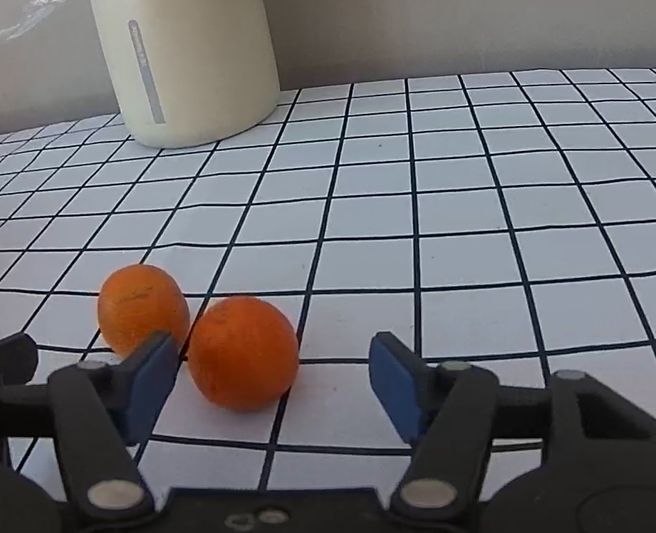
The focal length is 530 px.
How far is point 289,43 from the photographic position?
0.457m

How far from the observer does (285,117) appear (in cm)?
40.4

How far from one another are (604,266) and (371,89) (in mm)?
273

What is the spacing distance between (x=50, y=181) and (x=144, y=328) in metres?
0.258

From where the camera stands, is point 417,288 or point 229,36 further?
point 229,36

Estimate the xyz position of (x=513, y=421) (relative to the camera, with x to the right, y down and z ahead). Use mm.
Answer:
(33, 28, 88)

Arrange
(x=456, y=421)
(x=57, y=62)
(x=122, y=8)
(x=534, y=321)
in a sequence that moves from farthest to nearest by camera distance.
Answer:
(x=57, y=62) > (x=122, y=8) > (x=534, y=321) > (x=456, y=421)

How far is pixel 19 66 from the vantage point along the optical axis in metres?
0.498

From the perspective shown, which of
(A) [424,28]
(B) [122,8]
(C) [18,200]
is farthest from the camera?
(A) [424,28]

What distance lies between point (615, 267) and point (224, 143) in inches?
11.03

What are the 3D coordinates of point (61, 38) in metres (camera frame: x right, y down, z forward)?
(-0.281, -0.239, 0.476)

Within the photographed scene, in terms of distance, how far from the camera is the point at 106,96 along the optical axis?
20.07 inches

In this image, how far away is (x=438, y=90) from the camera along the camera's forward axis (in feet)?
1.332

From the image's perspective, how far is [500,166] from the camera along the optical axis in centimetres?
29.7

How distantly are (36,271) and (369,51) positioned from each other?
338 mm

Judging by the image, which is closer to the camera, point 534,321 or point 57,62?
point 534,321

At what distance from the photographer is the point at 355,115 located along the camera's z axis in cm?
38.7

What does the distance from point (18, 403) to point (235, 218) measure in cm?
21.9

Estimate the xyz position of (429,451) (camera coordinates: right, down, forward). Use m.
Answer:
(0.014, 0.026, 0.070)

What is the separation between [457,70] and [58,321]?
39.1 centimetres

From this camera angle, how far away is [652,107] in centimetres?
33.6

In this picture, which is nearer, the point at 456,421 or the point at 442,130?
the point at 456,421

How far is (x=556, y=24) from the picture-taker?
412 millimetres
